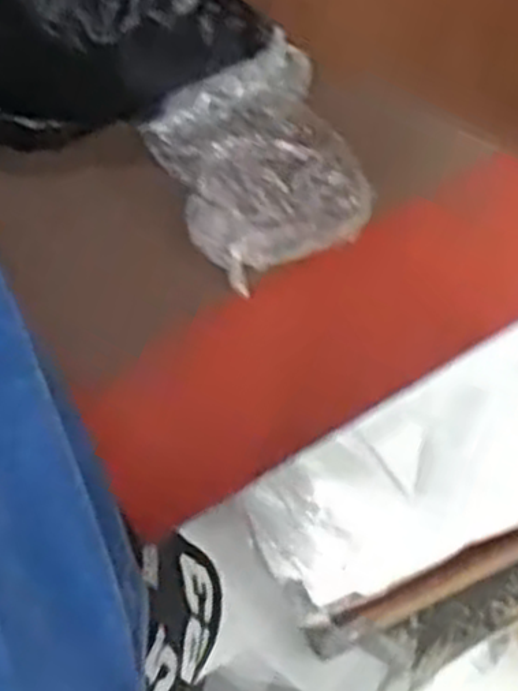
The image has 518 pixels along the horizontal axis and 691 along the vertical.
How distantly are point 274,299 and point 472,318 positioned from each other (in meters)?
0.141

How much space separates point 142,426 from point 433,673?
2.709ft

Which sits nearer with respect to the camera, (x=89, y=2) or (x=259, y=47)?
(x=89, y=2)

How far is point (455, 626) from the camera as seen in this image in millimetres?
1355

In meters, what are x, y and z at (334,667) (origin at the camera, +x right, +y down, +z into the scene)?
(0.102, 0.441, 1.355)

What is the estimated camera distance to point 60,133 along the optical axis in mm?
746

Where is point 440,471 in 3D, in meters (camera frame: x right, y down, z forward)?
(0.177, 0.123, 0.978)

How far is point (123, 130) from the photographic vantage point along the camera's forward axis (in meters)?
0.747

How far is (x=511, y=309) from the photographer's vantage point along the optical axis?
2.120 feet

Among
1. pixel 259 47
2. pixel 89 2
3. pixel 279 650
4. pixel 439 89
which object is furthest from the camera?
pixel 279 650

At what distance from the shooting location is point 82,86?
71.2 cm

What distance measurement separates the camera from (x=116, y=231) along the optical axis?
740 millimetres

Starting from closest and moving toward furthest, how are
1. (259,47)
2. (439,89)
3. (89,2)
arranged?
(439,89) < (89,2) < (259,47)

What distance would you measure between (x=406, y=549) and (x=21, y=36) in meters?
0.640

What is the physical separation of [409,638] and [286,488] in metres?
0.506

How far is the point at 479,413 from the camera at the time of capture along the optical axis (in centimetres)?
93.5

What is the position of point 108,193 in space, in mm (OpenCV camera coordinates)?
(-103, -104, 744)

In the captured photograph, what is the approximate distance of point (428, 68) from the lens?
1.085 ft

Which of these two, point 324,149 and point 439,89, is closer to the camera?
point 439,89

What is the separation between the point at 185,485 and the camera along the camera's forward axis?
2.202 ft

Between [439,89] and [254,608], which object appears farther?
[254,608]

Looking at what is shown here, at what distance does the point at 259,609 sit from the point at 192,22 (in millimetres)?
894

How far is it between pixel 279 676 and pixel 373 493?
483 mm
